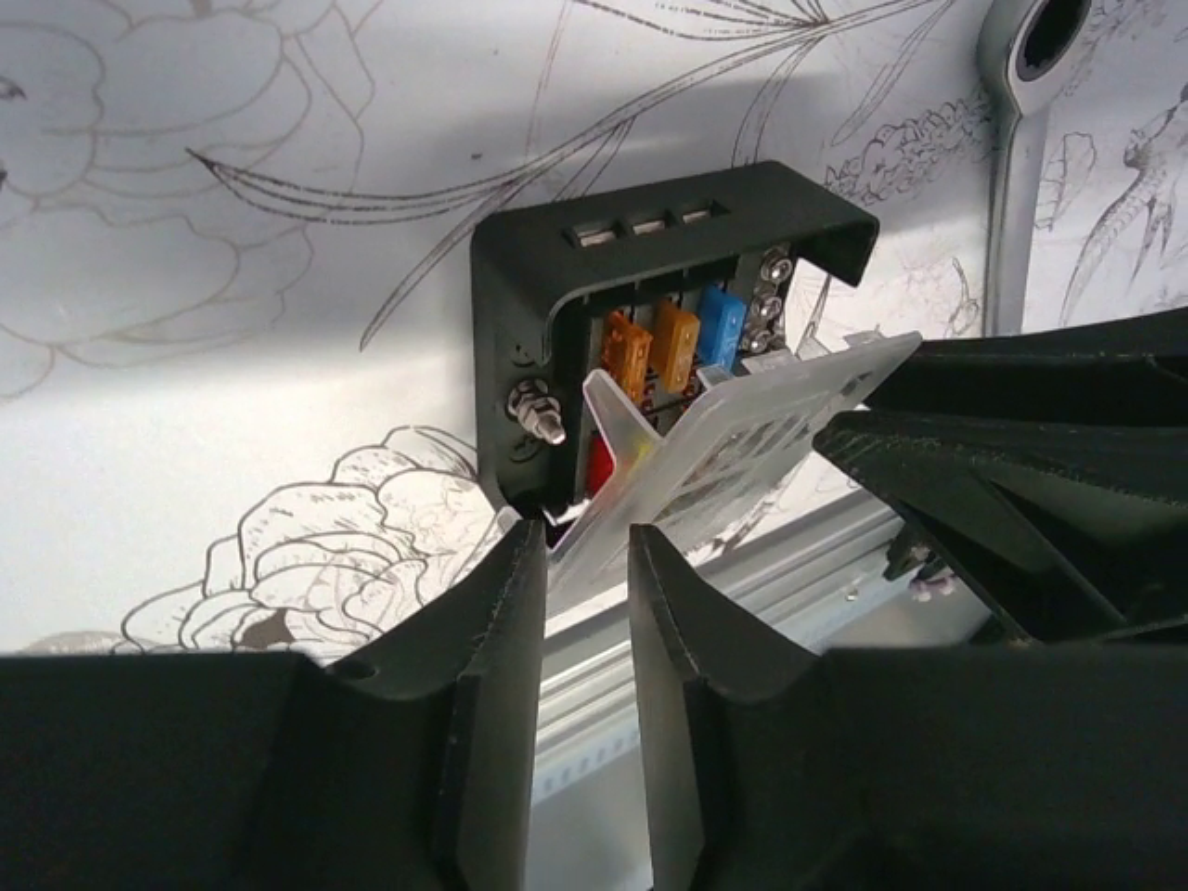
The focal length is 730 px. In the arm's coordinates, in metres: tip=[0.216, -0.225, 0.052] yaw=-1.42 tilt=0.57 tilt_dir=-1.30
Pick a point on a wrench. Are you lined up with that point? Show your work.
Wrench: pixel (1029, 36)
Spot straight below the gripper: (491, 438)
Error right in the image: about 0.164 m
Error up in the image: about 0.059 m
Image right, in the arm's axes = (cos(yaw), sin(yaw)) = (cos(-1.42), sin(-1.42)) = (0.150, -0.989)
Image up, in the arm's axes = (-sin(yaw), cos(yaw)) = (0.989, 0.150)
Move = error right * image right + error up * image up = 0.164 * (0.150, -0.989) + 0.059 * (0.989, 0.150) = (0.083, -0.153) m
New position = tip + move = (0.216, -0.225) + (0.083, -0.153) = (0.299, -0.378) m
Distance to move = sqrt(0.083^2 + (-0.153)^2) = 0.174 m
Lined up (within 0.02 m)? 0.174 >= 0.02, so no
